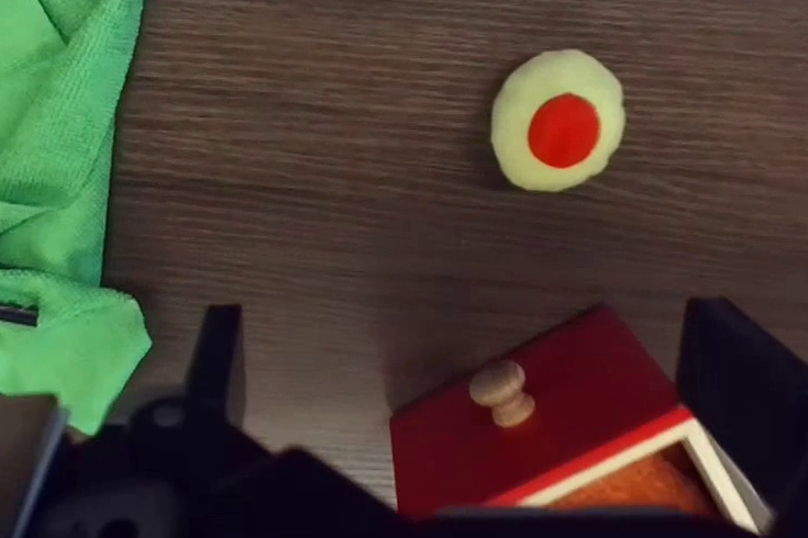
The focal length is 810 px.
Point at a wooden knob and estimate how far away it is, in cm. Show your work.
Location: (498, 382)
Edge pixels: (488, 365), (517, 424)
Span in pixels = √((517 - 488)² + (424 - 365)²) = 66 px
Actual span ≈ 2.5 cm
Distance from the camera = focal length · actual span / span in pixels = 810 · 2.5 / 66 = 30.7 cm
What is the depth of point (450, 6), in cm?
32.4
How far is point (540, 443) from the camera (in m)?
0.30
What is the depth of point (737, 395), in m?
0.14
